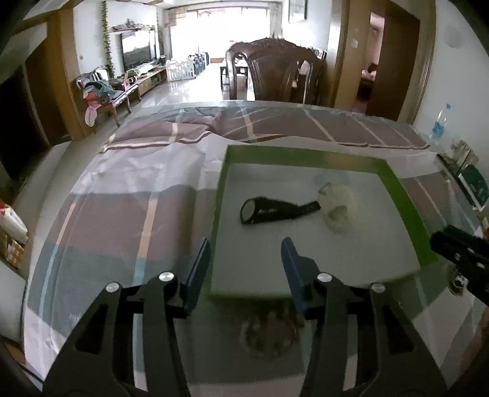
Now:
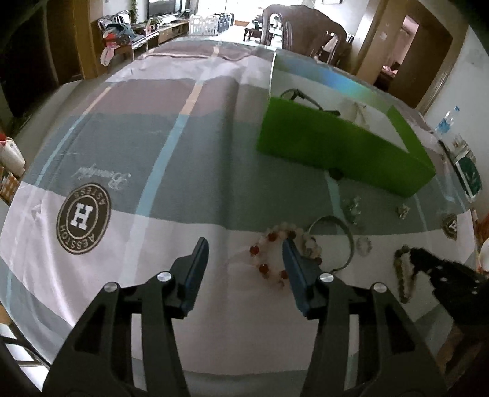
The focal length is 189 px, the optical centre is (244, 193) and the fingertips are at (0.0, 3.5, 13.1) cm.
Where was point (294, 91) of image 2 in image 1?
[255, 201]
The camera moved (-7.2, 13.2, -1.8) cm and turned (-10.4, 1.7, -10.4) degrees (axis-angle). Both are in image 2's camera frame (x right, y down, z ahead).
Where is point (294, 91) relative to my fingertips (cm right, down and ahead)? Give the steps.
Same point in image 1: (255, 201)
Lens distortion: too large to triangulate
Depth ≈ 25.9 cm
Right of the camera ≈ 7.9 cm
Down from the camera ≈ -16.2 cm
Offset = (right, down, depth) - fingertips = (7.9, -16.2, 25.9) - (0.0, 3.5, 13.1) = (7.9, -19.7, 12.8) cm
Would the fingertips close on that exact spot? no
